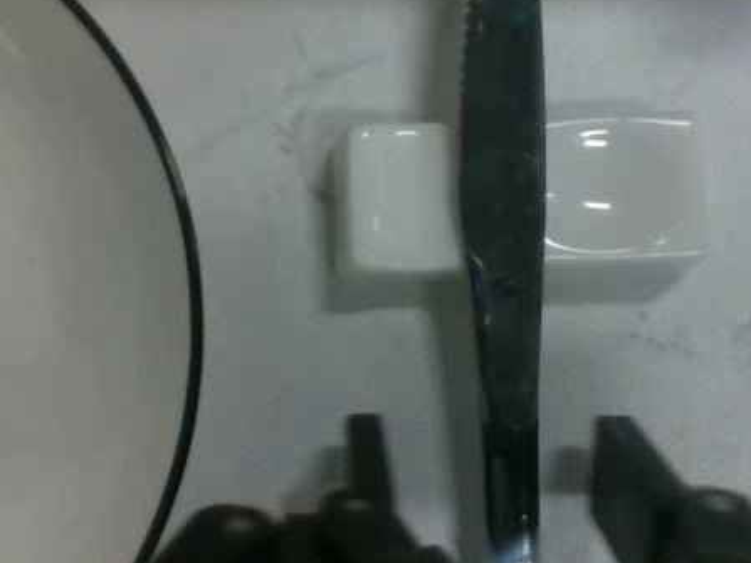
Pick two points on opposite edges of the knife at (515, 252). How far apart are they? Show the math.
Actual size ≈ 1.5 cm
Edges: (464, 252), (543, 252)
Size in the image = 543 − 464 = 79 px
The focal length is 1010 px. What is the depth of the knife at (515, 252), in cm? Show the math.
Depth = focal length × actual size ÷ size in the image = 1010 × 1.5 ÷ 79 = 19.2 cm
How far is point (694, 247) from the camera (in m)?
0.20
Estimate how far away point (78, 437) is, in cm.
20.1
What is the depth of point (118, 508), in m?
0.20
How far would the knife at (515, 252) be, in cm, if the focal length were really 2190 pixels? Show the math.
Depth = focal length × actual size ÷ size in the image = 2190 × 1.5 ÷ 79 = 41.6 cm
